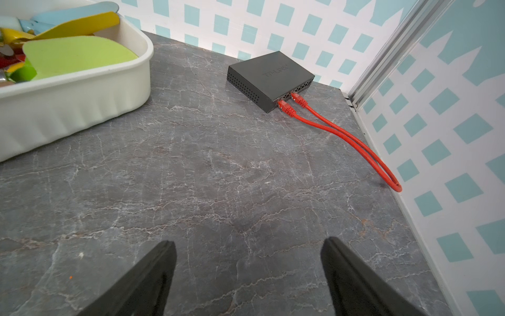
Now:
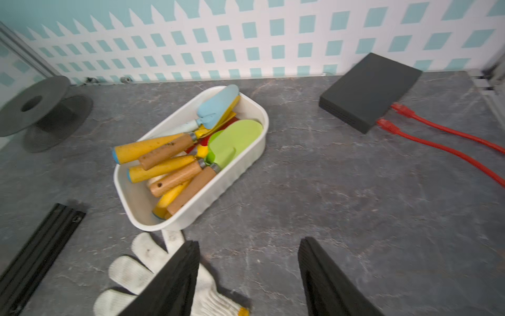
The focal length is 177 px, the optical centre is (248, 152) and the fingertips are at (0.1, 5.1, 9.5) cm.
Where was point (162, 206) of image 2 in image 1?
out of view
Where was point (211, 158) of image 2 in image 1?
[26, 75]
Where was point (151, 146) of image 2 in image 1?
out of view
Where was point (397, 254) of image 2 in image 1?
[285, 228]
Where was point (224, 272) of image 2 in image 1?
out of view
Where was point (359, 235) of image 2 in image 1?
[248, 209]
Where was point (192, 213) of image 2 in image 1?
out of view
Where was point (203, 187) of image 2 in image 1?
out of view
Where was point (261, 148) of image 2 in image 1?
[137, 94]
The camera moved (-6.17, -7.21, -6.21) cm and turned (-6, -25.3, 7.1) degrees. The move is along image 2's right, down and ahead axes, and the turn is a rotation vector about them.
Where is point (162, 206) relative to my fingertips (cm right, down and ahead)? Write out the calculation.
Match in image 1: out of view, so can't triangulate
Estimated depth ≈ 27.6 cm
Right of the camera ≈ -13.4 cm
Down from the camera ≈ 7.8 cm
From the fingertips = (right, down, depth) - fingertips = (-13.4, 7.8, 27.6) - (0.1, 5.1, 9.5) = (-13.5, 2.7, 18.1) cm
Between the fingers? no
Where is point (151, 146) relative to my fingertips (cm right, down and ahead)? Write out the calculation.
Match in image 1: out of view, so can't triangulate
Estimated depth ≈ 27.8 cm
Right of the camera = (x - centre x) · depth / focal length = (151 - 248) · 27.8 / 177 = -15.2 cm
Down from the camera = (y - centre y) · depth / focal length = (146 - 152) · 27.8 / 177 = -0.9 cm
From the fingertips = (right, down, depth) - fingertips = (-15.2, -0.9, 27.8) - (0.1, 5.1, 9.5) = (-15.3, -6.0, 18.3) cm
Between the fingers? no
